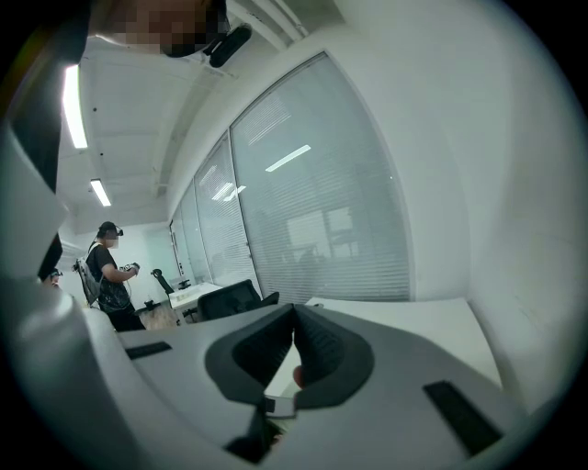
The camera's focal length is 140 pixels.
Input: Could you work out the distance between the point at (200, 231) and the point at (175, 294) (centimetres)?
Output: 88.3
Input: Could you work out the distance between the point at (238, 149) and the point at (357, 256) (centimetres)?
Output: 123.0
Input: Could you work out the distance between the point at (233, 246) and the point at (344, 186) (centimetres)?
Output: 107.8
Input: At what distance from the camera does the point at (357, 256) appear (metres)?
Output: 0.646
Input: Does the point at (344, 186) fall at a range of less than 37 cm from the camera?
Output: no
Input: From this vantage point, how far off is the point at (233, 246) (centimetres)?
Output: 124.1
